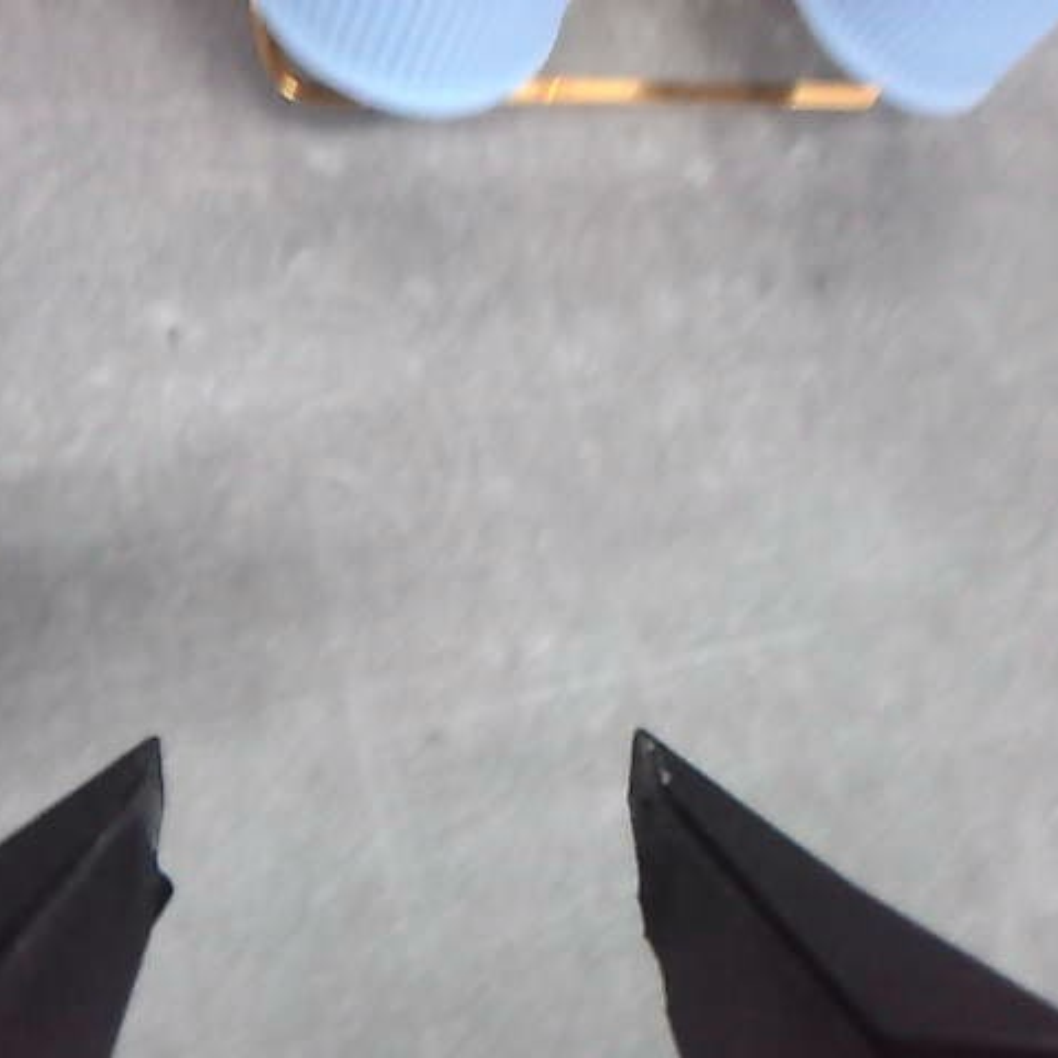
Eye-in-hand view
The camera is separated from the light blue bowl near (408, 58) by 24 centimetres.
